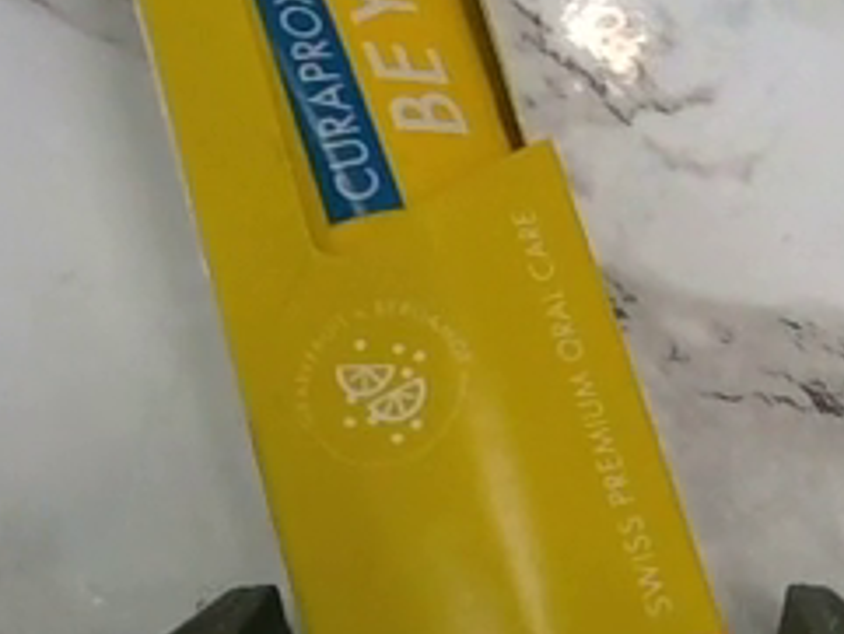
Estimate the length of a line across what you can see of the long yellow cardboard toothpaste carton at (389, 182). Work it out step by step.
Actual size ≈ 3.3 cm
Opposite edges: (203, 242), (523, 140)
Size in the image = √((523 − 203)² + (242 − 140)²) = 336 px
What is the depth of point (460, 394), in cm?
12.6
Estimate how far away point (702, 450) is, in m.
0.16
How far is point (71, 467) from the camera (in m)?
0.16
